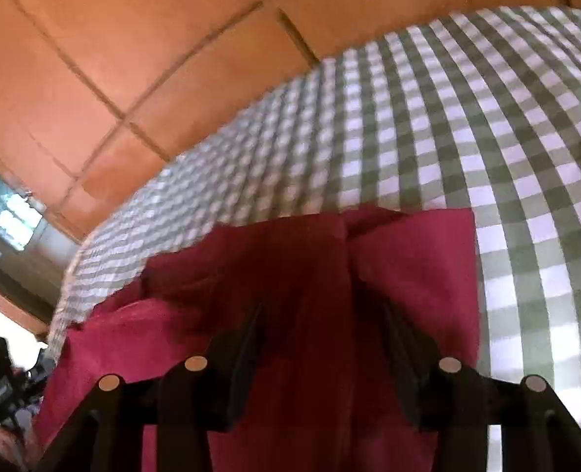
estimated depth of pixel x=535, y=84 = 0.15 m
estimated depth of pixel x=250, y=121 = 0.40 m
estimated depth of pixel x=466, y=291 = 0.12 m
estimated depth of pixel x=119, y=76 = 0.44 m
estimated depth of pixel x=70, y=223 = 0.98 m
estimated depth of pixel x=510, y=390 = 0.06 m
